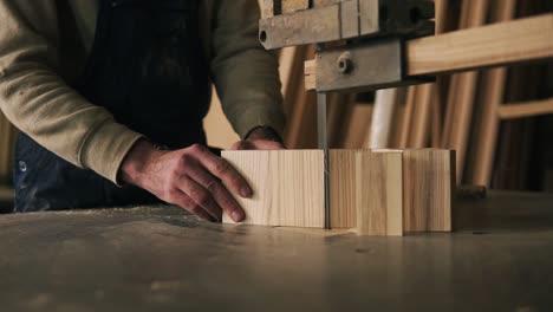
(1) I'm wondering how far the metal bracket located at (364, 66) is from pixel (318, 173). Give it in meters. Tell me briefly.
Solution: ~0.20 m
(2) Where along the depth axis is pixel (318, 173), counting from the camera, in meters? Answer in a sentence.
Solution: It's about 1.43 m away.
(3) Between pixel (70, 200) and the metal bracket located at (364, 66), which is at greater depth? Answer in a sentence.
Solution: My answer is pixel (70, 200).
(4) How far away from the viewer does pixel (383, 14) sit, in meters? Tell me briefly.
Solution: Approximately 1.27 m.
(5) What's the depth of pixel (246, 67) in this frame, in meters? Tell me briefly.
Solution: Close to 1.94 m.
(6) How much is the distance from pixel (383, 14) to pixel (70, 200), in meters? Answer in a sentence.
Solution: They're about 0.76 m apart.
